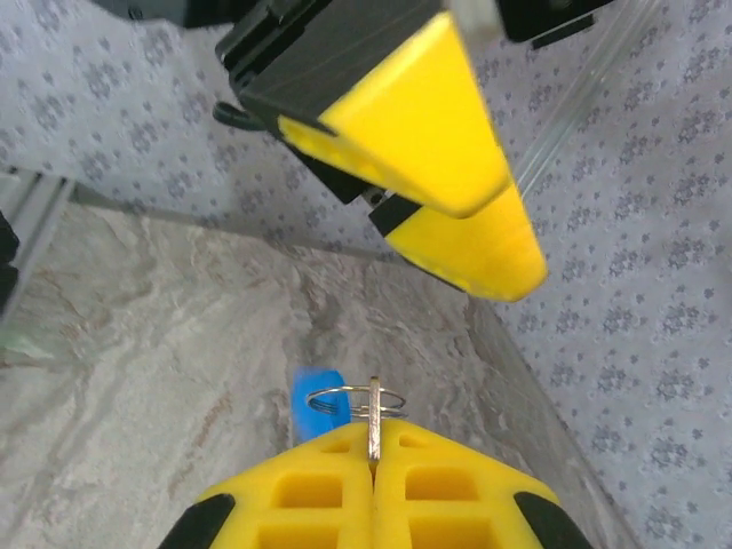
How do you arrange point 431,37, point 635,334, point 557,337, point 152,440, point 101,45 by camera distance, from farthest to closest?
point 557,337 → point 635,334 → point 101,45 → point 152,440 → point 431,37

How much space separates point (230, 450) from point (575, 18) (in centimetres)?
44.4

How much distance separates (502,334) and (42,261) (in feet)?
2.321

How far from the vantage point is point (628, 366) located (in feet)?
2.073

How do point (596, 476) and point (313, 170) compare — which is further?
point (596, 476)

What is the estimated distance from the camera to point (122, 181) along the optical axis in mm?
680

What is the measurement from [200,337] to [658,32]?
792 millimetres

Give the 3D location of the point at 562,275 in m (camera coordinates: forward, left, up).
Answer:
(0.760, -0.332, 0.000)

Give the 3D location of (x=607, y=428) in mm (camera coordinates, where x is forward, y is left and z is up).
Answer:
(641, -348, -222)

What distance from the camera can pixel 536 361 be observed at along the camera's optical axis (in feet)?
2.543

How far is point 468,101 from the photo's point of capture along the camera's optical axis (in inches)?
3.65

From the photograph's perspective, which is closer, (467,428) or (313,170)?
(313,170)

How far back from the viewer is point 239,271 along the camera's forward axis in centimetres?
65.4

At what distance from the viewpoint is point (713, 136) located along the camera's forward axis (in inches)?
22.91

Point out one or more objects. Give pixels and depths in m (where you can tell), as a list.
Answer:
- thin silver keyring (356,400)
- flat silvery key (374,422): 0.079 m

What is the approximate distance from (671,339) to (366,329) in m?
0.413

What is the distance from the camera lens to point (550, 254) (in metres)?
0.790

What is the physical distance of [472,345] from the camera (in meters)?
0.748
